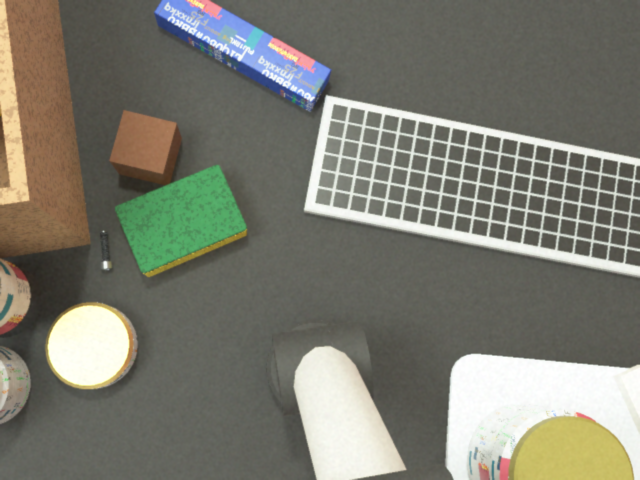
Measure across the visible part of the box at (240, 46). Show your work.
Actual size ≈ 4.9 cm
Endpoints: (230, 66), (252, 26)
Size in the image = √((252 − 230)² + (66 − 26)²) = 46 px
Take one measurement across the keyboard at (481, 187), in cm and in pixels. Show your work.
Actual size ≈ 13.1 cm
Endpoints: (471, 244), (493, 129)
Size in the image = √((493 − 471)² + (244 − 129)²) = 117 px
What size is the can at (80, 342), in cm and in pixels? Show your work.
Actual size ≈ 8.7 cm
Endpoints: (48, 332), (133, 360)
Size in the image = √((133 − 48)² + (360 − 332)²) = 89 px
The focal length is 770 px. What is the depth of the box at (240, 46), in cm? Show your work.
Distance from the camera = focal length × actual size / size in the image = 770 × 4.9 / 46 = 82.0 cm
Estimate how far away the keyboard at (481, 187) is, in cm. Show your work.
Distance from the camera = focal length × actual size / size in the image = 770 × 13.1 / 117 = 86.2 cm
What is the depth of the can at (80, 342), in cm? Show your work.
Distance from the camera = focal length × actual size / size in the image = 770 × 8.7 / 89 = 75.3 cm
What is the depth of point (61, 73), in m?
0.802
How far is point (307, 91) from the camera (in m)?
0.819
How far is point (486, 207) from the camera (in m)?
0.832
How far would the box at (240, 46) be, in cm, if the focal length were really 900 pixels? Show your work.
Distance from the camera = focal length × actual size / size in the image = 900 × 4.9 / 46 = 95.9 cm
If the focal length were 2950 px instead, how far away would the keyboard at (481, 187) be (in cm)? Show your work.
Distance from the camera = focal length × actual size / size in the image = 2950 × 13.1 / 117 = 330.3 cm
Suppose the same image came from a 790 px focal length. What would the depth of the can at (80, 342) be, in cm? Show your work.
Distance from the camera = focal length × actual size / size in the image = 790 × 8.7 / 89 = 77.2 cm
